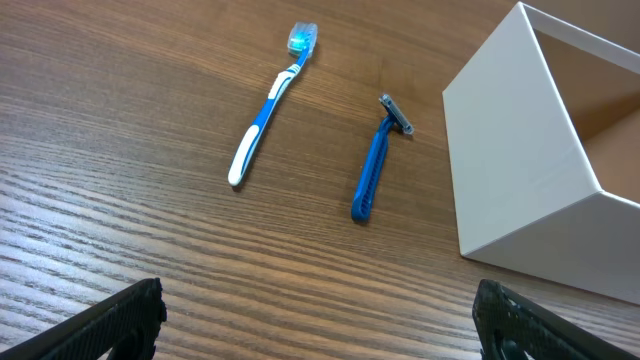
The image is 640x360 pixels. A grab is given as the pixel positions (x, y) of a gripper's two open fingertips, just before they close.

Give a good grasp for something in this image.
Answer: [[258, 87], [295, 101]]

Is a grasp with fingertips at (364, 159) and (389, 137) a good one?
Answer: No

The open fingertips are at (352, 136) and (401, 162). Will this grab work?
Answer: Yes

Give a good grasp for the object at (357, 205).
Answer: [[355, 148], [394, 156]]

